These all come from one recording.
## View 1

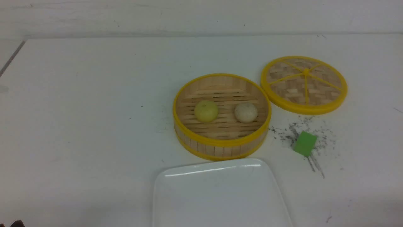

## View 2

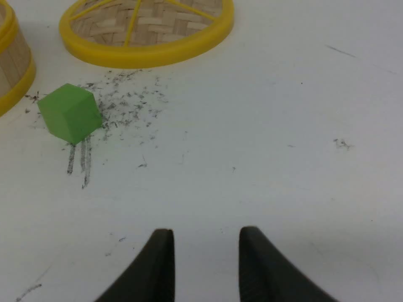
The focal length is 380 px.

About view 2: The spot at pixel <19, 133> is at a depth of 344 millimeters.
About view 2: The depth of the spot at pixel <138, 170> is 299 millimeters.
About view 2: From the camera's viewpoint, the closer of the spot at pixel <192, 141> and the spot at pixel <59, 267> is the spot at pixel <59, 267>.
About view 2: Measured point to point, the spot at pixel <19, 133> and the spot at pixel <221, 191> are 198 millimeters apart.
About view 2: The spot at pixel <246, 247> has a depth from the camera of 101 millimeters.
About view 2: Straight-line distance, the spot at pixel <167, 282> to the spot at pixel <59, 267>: 168 millimeters.
